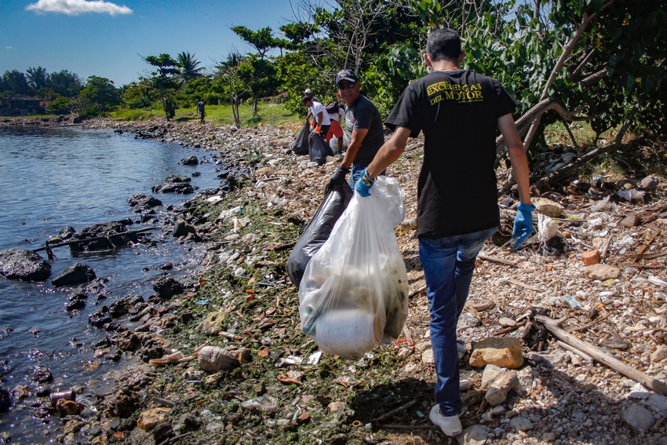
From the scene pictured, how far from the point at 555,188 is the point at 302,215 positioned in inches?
141

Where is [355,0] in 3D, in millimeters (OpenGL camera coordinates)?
(560, 5562, -12203)

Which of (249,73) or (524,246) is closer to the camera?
(524,246)

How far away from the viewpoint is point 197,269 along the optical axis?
7141 millimetres

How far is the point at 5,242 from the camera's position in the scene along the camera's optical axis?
9.92 meters

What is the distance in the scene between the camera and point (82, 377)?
15.2ft

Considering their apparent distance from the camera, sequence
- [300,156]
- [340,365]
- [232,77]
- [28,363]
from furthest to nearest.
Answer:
1. [232,77]
2. [300,156]
3. [28,363]
4. [340,365]

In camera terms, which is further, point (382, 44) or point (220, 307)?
point (382, 44)

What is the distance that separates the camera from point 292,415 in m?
3.05

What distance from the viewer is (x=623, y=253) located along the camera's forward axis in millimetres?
3799

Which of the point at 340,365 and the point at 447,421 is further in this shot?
the point at 340,365

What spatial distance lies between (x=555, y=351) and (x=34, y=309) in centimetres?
644

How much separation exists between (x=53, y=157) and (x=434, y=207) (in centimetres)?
2707

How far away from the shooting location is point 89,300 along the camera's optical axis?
21.6ft

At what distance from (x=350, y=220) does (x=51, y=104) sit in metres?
79.3

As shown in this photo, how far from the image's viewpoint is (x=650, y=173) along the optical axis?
507 centimetres

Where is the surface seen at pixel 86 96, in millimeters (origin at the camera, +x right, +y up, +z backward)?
(-31847, 16303, -62875)

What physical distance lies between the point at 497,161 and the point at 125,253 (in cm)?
645

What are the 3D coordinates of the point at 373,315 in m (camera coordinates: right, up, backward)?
(0.23, -0.52, -2.71)

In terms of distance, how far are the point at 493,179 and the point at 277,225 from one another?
511 centimetres

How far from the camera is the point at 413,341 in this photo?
11.2ft

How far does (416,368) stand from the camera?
10.2 ft

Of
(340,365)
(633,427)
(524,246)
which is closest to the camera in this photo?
(633,427)
